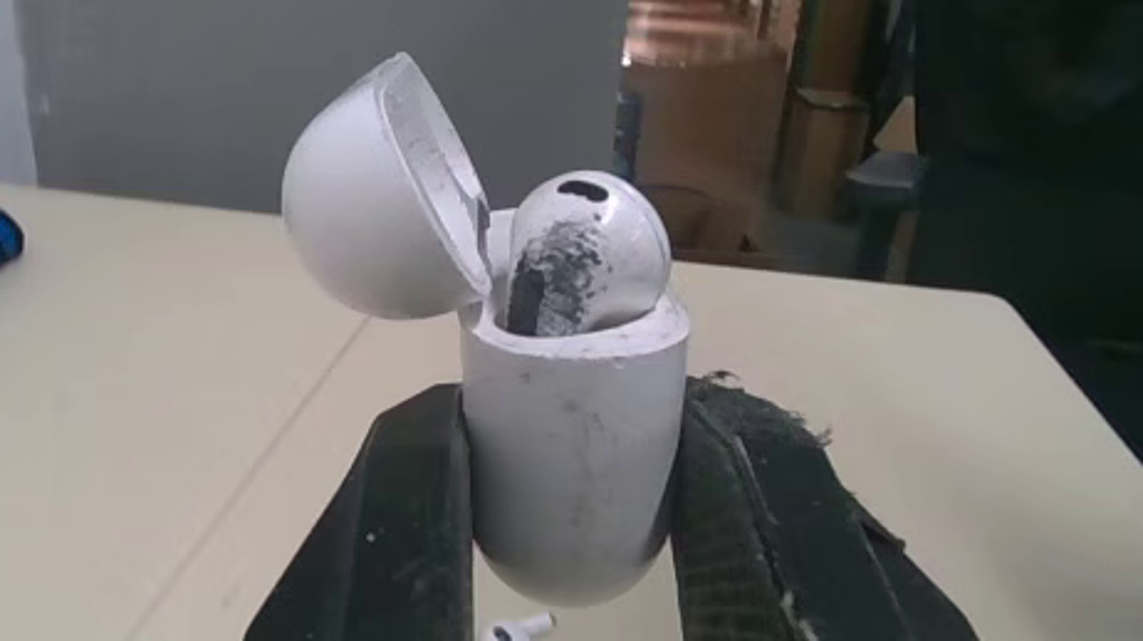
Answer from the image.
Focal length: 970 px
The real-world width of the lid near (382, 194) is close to 17 mm.
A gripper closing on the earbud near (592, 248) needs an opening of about 14 mm.
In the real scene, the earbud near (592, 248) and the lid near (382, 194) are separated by 18 mm, point to point.
